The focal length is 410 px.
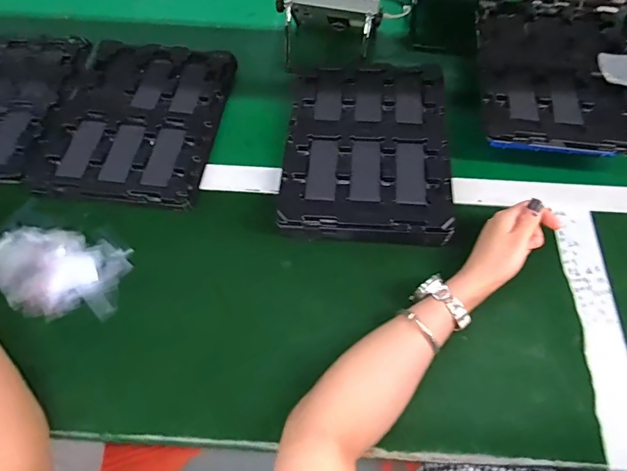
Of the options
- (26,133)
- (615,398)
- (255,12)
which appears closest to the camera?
(615,398)

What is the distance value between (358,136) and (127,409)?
43.2cm

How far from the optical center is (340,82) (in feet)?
1.924

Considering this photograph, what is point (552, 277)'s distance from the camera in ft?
1.601

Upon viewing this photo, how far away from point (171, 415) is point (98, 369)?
0.323 ft

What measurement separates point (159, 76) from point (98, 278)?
314 millimetres

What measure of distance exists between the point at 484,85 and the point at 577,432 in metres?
0.445

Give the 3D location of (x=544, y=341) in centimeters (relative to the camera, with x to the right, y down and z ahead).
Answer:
(26.9, 12.1, 46.8)

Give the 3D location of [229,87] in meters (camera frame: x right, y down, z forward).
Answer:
(-0.132, -0.237, 0.638)

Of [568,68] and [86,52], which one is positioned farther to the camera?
[86,52]

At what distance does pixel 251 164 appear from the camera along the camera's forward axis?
0.577 metres

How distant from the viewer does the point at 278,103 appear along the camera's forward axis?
0.595 meters

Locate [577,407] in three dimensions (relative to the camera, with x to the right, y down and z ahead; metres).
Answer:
(0.290, 0.186, 0.446)

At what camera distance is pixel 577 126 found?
19.71 inches

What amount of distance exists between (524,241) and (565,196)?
150mm

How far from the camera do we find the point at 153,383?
514 millimetres

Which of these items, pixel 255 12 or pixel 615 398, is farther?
pixel 255 12

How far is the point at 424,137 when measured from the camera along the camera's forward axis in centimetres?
53.4

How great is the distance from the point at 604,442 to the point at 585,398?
4.3 centimetres

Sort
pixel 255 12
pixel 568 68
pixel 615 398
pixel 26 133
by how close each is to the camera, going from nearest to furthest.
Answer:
1. pixel 615 398
2. pixel 568 68
3. pixel 26 133
4. pixel 255 12

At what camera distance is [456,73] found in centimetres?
60.8

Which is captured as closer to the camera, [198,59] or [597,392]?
[597,392]

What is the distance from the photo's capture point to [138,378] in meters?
0.512
